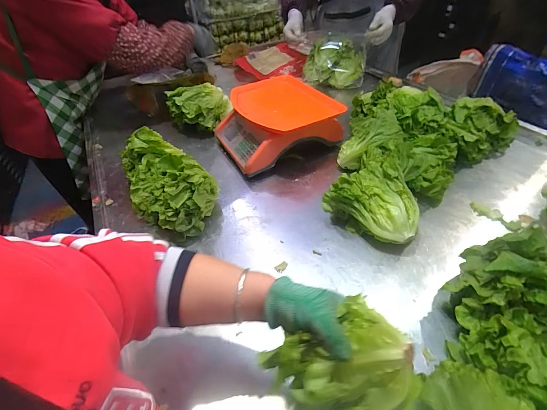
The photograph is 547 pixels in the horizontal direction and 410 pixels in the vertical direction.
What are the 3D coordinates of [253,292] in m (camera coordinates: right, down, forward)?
(-0.023, 0.099, 0.339)

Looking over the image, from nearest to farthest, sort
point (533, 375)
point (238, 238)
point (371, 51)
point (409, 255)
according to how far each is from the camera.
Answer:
point (533, 375)
point (409, 255)
point (238, 238)
point (371, 51)

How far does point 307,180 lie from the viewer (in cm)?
75.0

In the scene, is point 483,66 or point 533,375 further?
point 483,66

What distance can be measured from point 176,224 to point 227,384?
0.296 metres

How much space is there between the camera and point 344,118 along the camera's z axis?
95.9 centimetres

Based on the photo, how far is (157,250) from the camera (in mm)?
346

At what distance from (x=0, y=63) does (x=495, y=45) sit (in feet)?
6.642

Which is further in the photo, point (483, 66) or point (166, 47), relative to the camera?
point (483, 66)

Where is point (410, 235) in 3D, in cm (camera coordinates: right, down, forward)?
(24.6, 5.4, 53.4)

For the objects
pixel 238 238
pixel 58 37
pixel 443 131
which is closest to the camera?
pixel 238 238

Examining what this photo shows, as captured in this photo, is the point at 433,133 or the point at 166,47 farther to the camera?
the point at 166,47

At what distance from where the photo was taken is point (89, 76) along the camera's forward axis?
99.2 cm

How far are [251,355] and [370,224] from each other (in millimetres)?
310

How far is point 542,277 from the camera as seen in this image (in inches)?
15.32

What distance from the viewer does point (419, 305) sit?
487 mm

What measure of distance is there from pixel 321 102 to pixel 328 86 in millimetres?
360

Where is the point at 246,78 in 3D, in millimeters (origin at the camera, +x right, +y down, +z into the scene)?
(-125, -577, 1356)

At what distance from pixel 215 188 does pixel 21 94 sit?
2.480 ft

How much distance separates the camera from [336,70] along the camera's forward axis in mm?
1088

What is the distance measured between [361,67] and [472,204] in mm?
719

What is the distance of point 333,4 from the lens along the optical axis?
1184 mm

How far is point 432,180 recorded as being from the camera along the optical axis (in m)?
0.623
